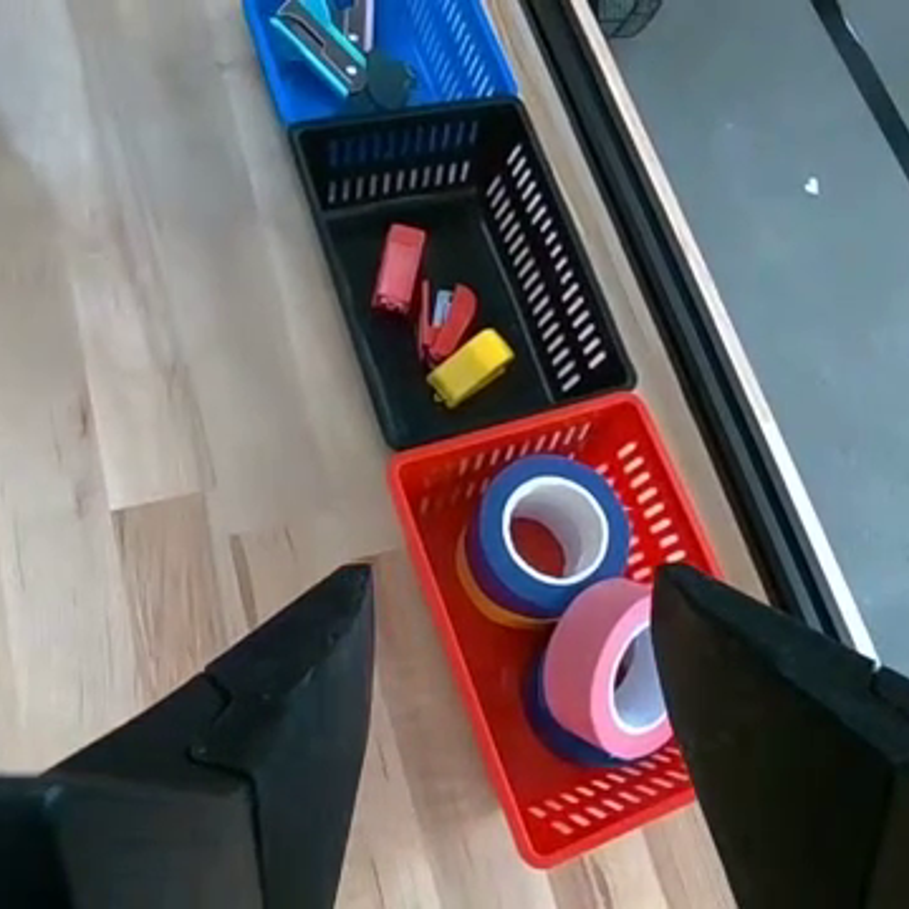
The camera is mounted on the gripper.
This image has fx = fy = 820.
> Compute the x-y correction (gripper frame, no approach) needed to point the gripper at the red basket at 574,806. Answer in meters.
right by 0.039, down by 0.179
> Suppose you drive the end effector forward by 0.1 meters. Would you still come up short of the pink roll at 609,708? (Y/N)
Y.
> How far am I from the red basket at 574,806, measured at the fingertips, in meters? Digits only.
0.235
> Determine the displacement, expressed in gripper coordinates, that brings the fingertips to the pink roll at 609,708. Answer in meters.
right by 0.048, down by 0.128, forward by 0.141
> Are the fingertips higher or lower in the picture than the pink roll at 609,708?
Higher.
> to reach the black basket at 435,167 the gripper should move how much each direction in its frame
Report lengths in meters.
left by 0.015, up by 0.047, forward by 0.332
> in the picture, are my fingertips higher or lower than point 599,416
Lower.
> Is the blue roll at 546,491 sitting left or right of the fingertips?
right
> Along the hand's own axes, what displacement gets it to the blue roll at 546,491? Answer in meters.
right by 0.031, down by 0.074, forward by 0.207
